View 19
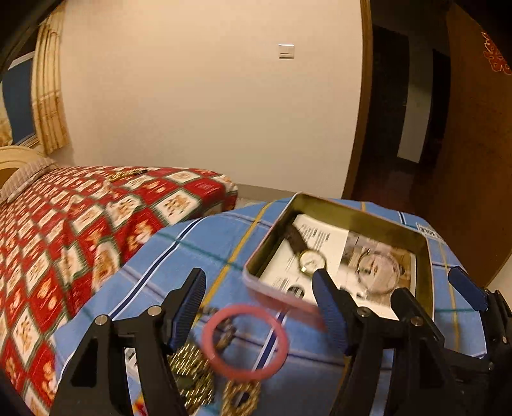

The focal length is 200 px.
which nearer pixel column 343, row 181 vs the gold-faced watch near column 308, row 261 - the gold-faced watch near column 308, row 261
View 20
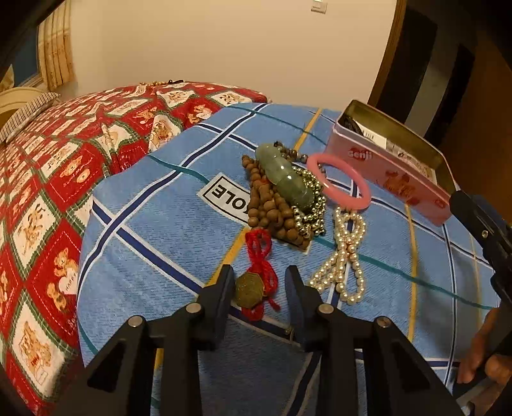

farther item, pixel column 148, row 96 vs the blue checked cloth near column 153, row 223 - pixel column 148, row 96
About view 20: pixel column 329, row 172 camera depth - 207 millimetres
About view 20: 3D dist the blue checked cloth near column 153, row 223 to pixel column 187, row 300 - 57 millimetres
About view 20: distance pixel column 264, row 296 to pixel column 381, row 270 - 101 millimetres
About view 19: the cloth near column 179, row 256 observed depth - 232 millimetres
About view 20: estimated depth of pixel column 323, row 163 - 213 millimetres
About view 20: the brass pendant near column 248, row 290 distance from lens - 112 millimetres
